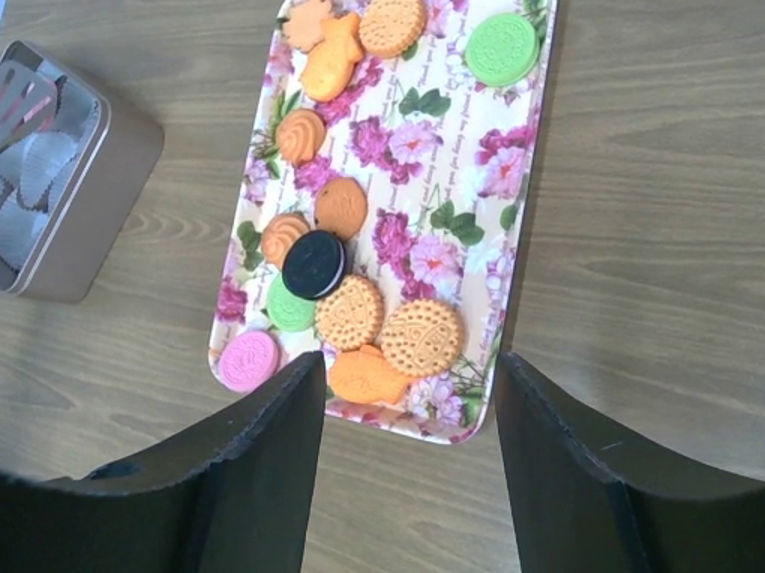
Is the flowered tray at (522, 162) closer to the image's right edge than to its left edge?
yes
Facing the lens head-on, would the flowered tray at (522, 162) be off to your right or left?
left
